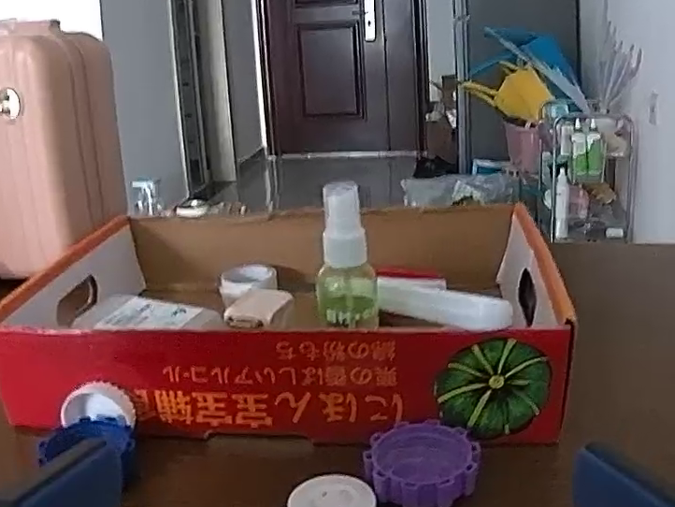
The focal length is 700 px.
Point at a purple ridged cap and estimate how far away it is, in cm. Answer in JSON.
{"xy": [421, 466], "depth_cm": 31.6}
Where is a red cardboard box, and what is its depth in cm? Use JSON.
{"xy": [333, 385], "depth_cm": 35.4}
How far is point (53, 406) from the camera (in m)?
0.383
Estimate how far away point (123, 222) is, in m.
0.572
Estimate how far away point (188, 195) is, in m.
3.785
